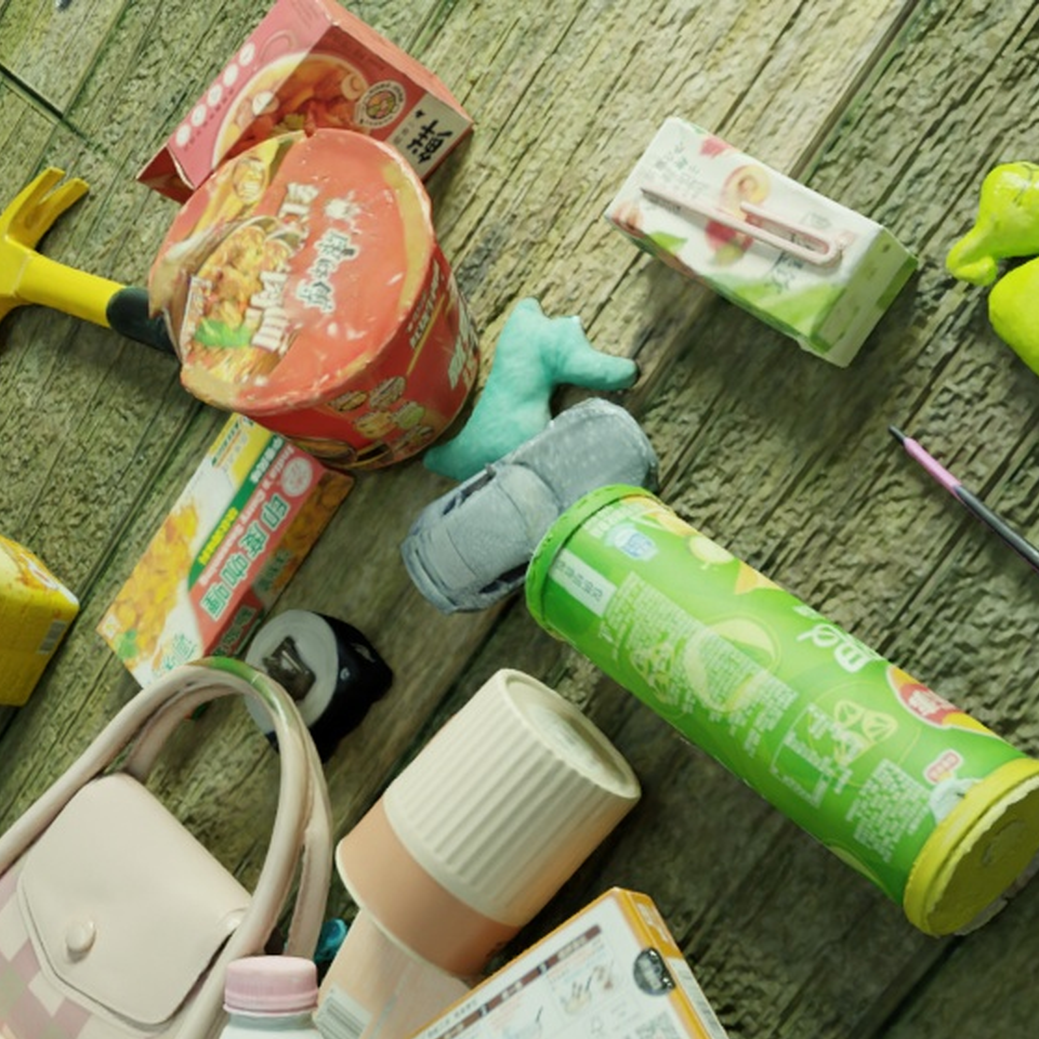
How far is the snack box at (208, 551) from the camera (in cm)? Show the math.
Edges: (295, 446), (140, 684)
Physical span ≈ 14.8 cm
Apparent span = sqrt((295 - 140)^2 + (684 - 446)^2) = 284 px
Focal length ≈ 1710 px
Depth = focal length * physical span / apparent span = 1710 * 14.8 / 284 = 89.1 cm
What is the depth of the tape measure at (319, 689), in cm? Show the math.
Edges: (359, 629), (265, 738)
Physical span ≈ 7.0 cm
Apparent span = sqrt((359 - 265)^2 + (738 - 629)^2) = 144 px
Depth = focal length * physical span / apparent span = 1710 * 7.0 / 144 = 83.1 cm
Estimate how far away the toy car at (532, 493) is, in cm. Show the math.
Edges: (417, 589), (644, 431)
Physical span ≈ 12.1 cm
Apparent span = sqrt((644 - 417)^2 + (589 - 431)^2) = 277 px
Depth = focal length * physical span / apparent span = 1710 * 12.1 / 277 = 74.7 cm
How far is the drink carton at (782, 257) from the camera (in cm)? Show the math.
Edges: (637, 160), (883, 313)
Physical span ≈ 12.0 cm
Apparent span = sqrt((883 - 637)^2 + (313 - 160)^2) = 290 px
Depth = focal length * physical span / apparent span = 1710 * 12.0 / 290 = 70.8 cm
